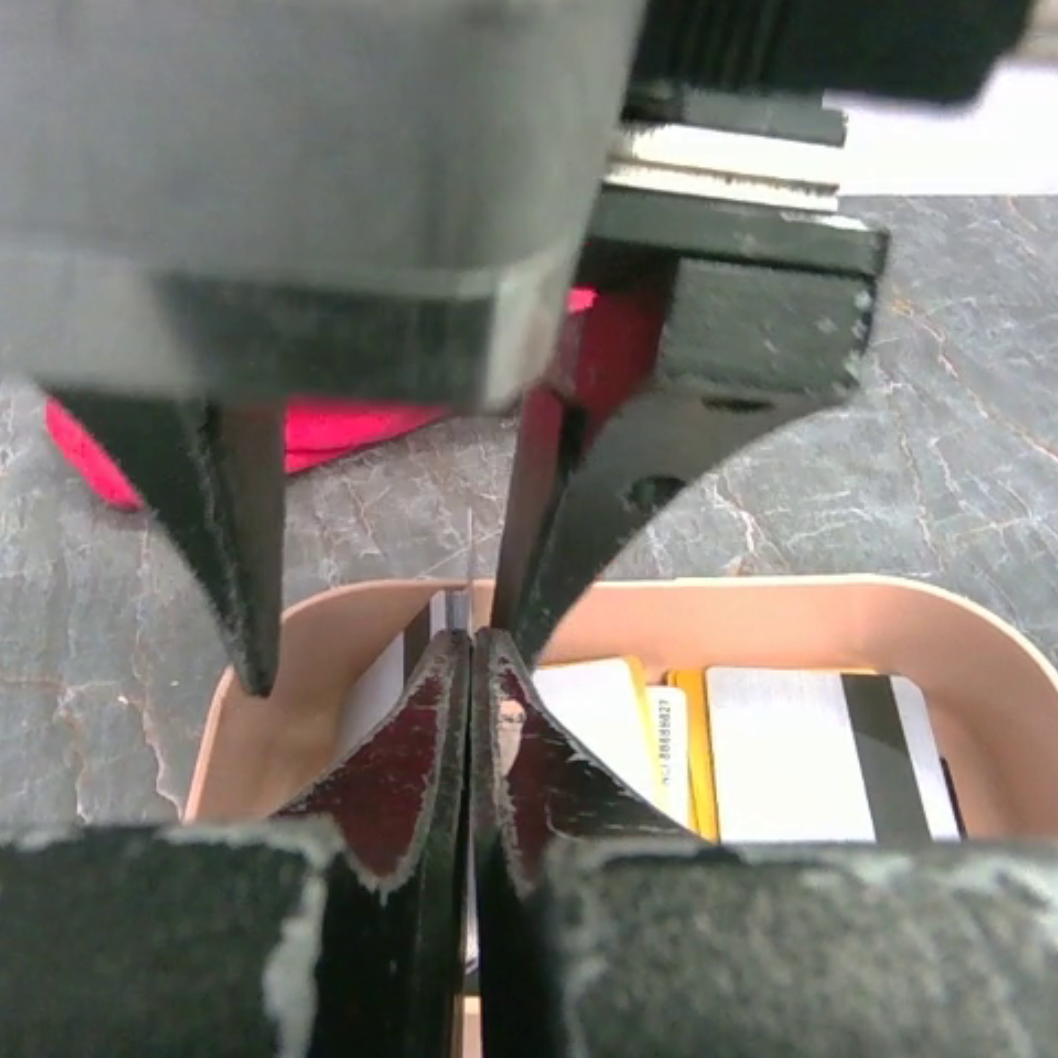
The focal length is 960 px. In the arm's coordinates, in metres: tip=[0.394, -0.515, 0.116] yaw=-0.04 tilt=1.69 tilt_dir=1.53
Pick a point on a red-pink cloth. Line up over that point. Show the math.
Red-pink cloth: at (342, 439)
Spot straight below the gripper: (508, 930)
Error right in the image ≈ -0.052 m
Error up in the image ≈ 0.162 m
Image right, in the arm's axes = (cos(yaw), sin(yaw)) = (cos(-0.04), sin(-0.04)) = (0.999, -0.040)
Image up, in the arm's axes = (-sin(yaw), cos(yaw)) = (0.040, 0.999)
Move = error right · image right + error up · image up = -0.052 · (0.999, -0.040) + 0.162 · (0.040, 0.999) = (-0.045, 0.164) m
New position = tip + move = (0.394, -0.515) + (-0.045, 0.164) = (0.349, -0.351) m
Length of the move = √((-0.045)² + 0.164²) = 0.170 m
Lined up before the move (within 0.02 m)? 0.170 ≥ 0.02, so no
